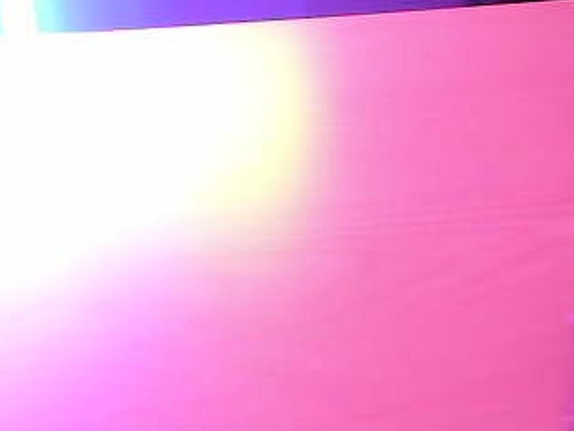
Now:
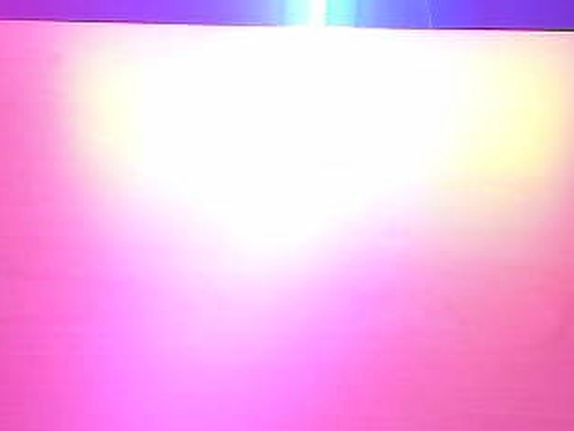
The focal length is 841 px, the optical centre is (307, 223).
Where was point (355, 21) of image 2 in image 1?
[61, 29]
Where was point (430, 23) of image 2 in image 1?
[141, 23]
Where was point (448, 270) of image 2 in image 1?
[99, 271]
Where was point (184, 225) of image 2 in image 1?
out of view
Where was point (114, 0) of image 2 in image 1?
out of view
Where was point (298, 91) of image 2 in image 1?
out of view
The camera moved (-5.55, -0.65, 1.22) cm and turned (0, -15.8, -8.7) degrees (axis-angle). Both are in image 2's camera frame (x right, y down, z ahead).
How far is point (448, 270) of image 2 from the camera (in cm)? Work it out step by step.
In image 1: (99, 271)
Lens distortion: small
Without the rotation = (99, 271) rotated by (0, 15.8, 8.7) degrees = (329, 256)
Shift in x = 329 − 448 = -119 px
Pixels from centre = 329 − 307 = 22 px
Depth = (focal length × move right − pixels from centre × move ahead) / shift = (841 × (-5.55) − 22 × 1.22) / (-119) = (-4667.55 − 26.84) / (-119) = -4694.39 / (-119) = 39.4 cm
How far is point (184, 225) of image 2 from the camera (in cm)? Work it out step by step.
In image 1: out of view, so can't triangulate
Depth ≈ 43.1 cm
